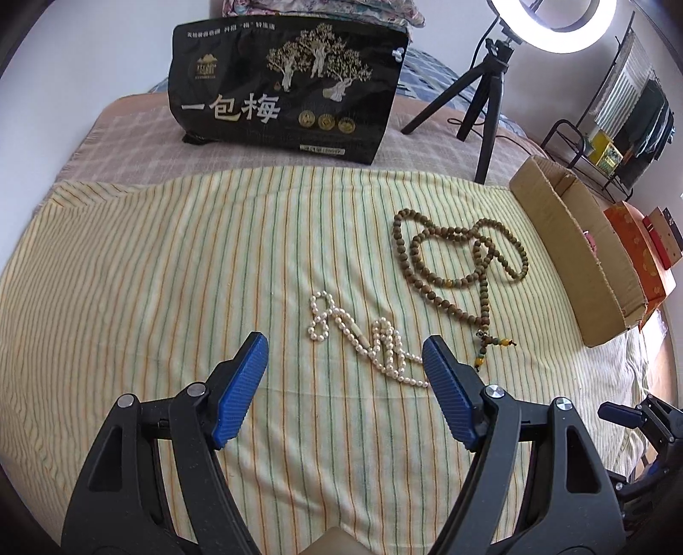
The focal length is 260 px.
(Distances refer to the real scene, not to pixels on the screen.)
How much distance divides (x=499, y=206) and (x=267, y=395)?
0.316 m

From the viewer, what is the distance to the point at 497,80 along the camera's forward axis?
8.48 inches

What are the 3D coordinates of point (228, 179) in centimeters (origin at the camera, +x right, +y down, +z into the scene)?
(-10.3, -8.0, 21.3)

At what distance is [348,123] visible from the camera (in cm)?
22.4

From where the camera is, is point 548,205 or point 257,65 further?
point 548,205

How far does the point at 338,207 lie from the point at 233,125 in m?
0.145

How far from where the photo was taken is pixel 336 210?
21.7 centimetres

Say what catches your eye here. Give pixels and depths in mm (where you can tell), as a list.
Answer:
- long brown bead necklace (461,255)
- black snack bag (286,86): 202 mm
- white pearl necklace (376,349)
- tripod (490,86): 225 mm

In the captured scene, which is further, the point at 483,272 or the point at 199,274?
the point at 483,272

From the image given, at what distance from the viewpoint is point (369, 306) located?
17.8 centimetres

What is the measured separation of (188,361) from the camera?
0.134 meters

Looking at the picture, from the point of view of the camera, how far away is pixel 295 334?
159 mm

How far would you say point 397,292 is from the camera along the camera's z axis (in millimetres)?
189

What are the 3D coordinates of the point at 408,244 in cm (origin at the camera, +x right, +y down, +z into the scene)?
(5.5, -2.0, 21.4)

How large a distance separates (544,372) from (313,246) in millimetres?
234

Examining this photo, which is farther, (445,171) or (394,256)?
(445,171)

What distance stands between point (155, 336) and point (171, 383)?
3.3cm

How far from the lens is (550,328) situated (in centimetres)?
19.8
